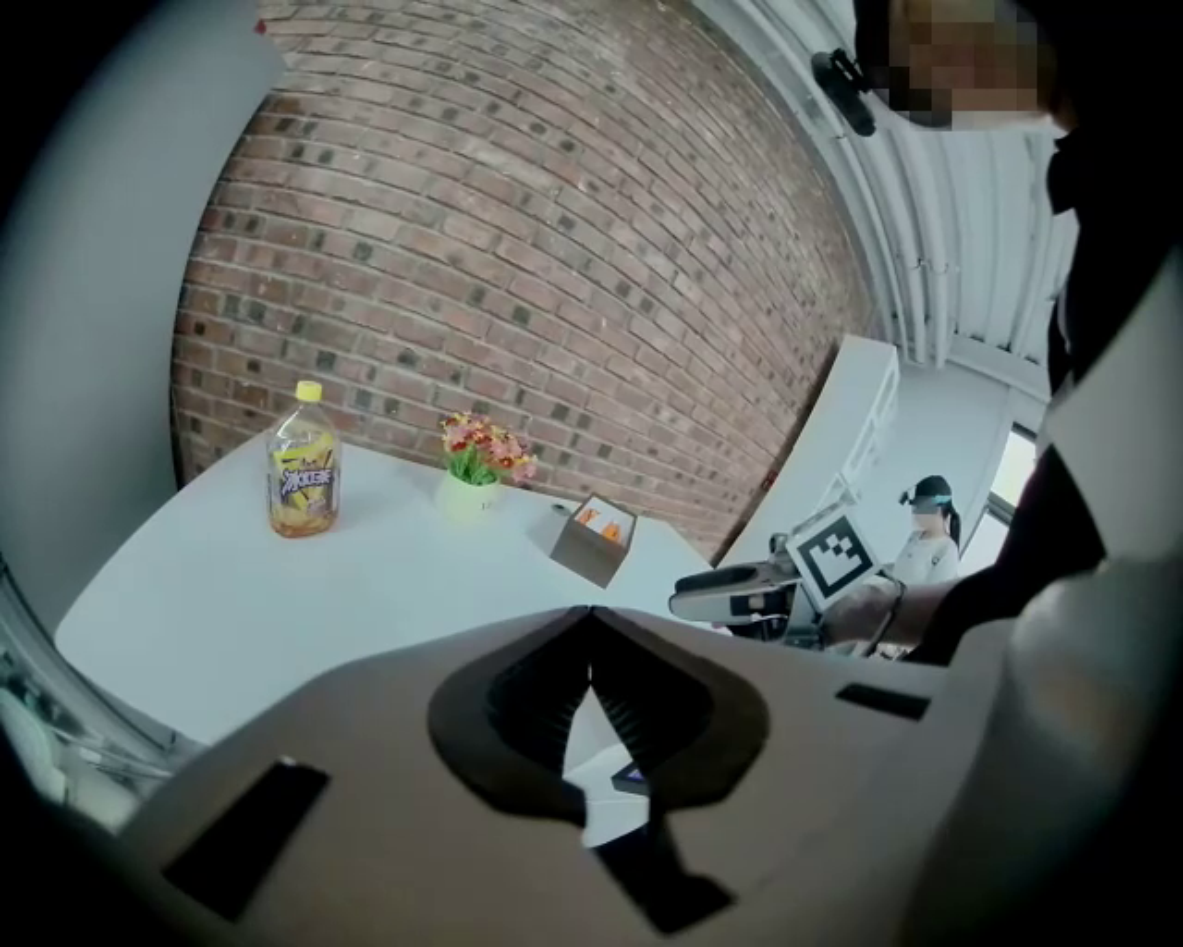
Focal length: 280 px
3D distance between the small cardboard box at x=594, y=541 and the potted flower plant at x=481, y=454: 25 centimetres
